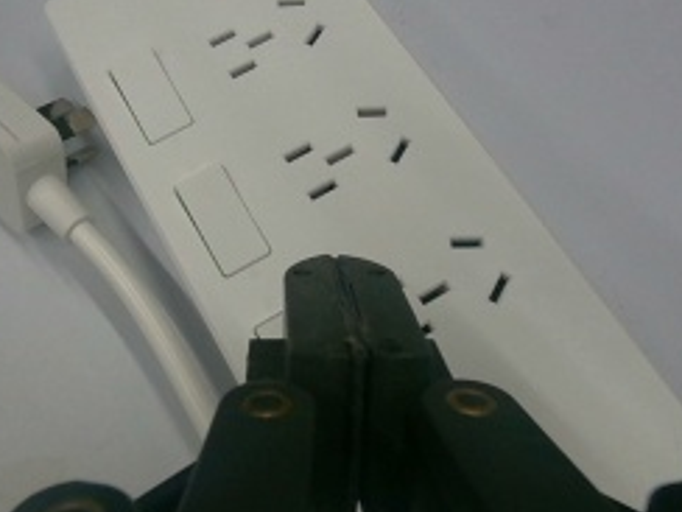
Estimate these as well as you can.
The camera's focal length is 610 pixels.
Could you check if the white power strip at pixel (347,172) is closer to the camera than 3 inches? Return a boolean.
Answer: false
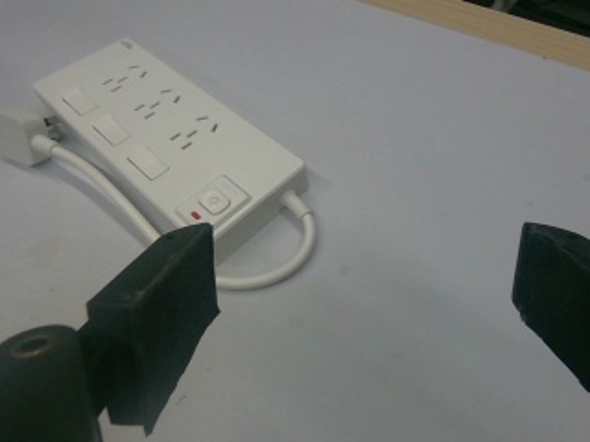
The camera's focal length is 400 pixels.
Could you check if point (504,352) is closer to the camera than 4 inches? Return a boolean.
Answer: false
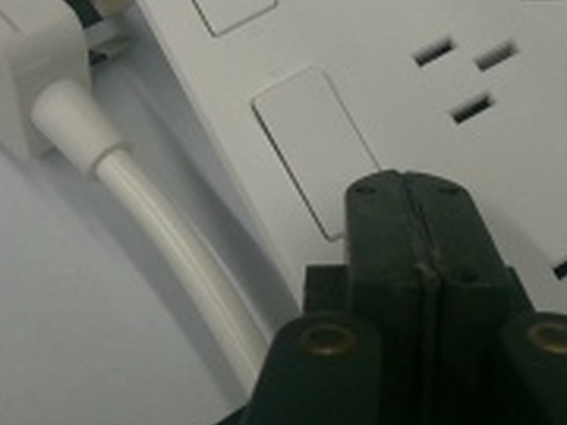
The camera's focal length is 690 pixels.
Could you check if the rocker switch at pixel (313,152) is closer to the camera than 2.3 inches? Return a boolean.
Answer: false
